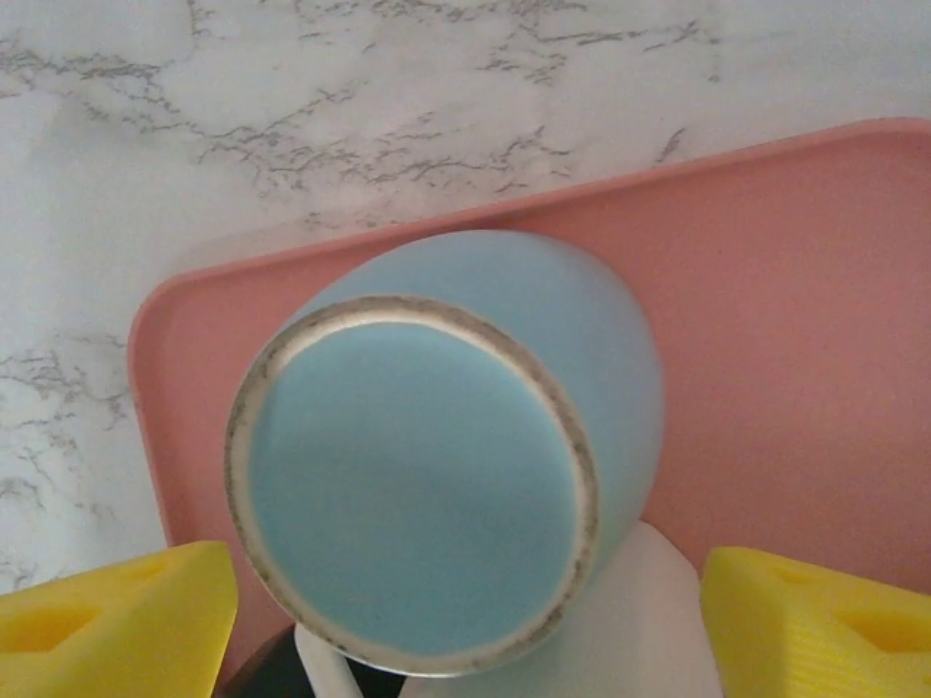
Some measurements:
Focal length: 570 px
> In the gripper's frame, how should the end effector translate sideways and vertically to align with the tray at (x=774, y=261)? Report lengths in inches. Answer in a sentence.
The in-plane displacement from the gripper axis to the tray at (x=774, y=261) amounts to 3.3 inches to the right and 1.2 inches up.
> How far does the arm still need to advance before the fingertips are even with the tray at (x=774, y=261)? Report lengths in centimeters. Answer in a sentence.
Along the tool axis, the tray at (x=774, y=261) sits beyond the tool tip by 8.4 centimeters.
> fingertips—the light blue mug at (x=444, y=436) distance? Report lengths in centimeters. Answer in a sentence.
The separation between the fingertips and the light blue mug at (x=444, y=436) measures 2.9 centimeters.
